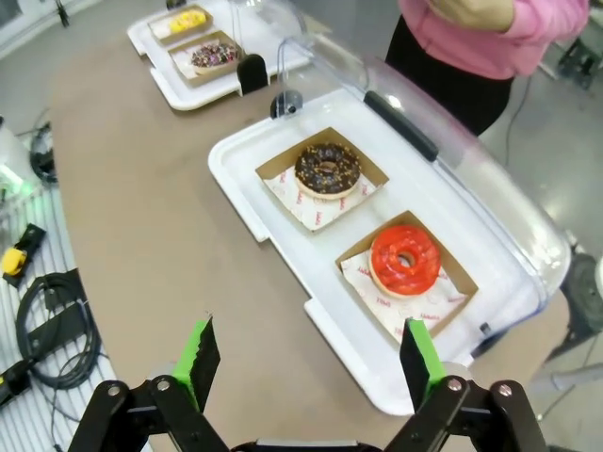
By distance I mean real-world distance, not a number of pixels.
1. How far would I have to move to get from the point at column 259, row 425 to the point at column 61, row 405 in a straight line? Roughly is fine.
Around 0.42 meters
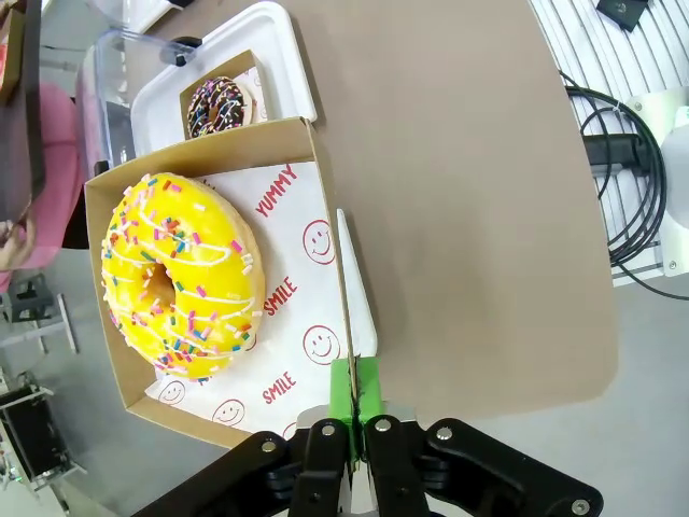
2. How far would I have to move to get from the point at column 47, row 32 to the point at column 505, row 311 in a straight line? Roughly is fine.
Around 3.94 meters
